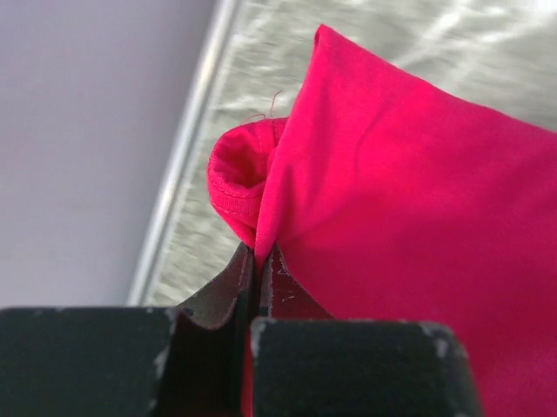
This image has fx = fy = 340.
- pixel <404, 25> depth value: 15.2 cm
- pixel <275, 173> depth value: 14.3 cm
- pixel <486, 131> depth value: 14.0 cm
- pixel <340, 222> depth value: 15.4 cm
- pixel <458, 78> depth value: 14.5 cm
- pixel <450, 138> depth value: 14.4 cm
